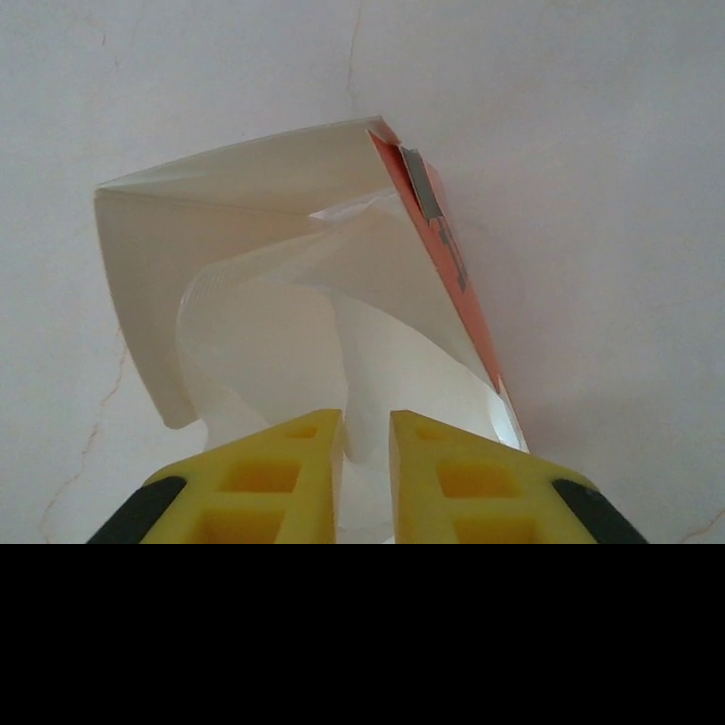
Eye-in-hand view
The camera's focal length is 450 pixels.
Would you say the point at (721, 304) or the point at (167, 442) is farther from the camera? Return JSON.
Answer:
{"estimate": "point at (167, 442)"}
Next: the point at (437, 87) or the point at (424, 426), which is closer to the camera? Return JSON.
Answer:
{"estimate": "point at (424, 426)"}
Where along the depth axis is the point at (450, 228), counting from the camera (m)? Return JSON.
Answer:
{"estimate_m": 0.193}
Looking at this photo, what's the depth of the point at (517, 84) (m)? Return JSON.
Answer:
{"estimate_m": 0.186}
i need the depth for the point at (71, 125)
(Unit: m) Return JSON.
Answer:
{"estimate_m": 0.211}
